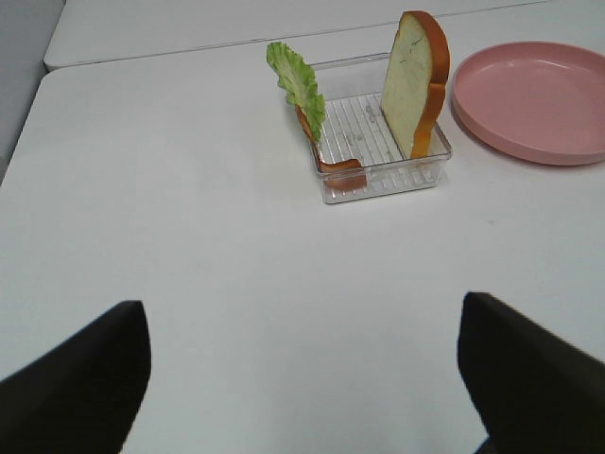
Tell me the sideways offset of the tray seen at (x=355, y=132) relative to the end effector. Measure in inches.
That's 2.8 inches to the right.
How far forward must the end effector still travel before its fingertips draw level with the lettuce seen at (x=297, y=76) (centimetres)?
The lettuce seen at (x=297, y=76) is 43.5 centimetres ahead.
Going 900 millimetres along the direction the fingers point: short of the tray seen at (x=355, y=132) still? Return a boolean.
false
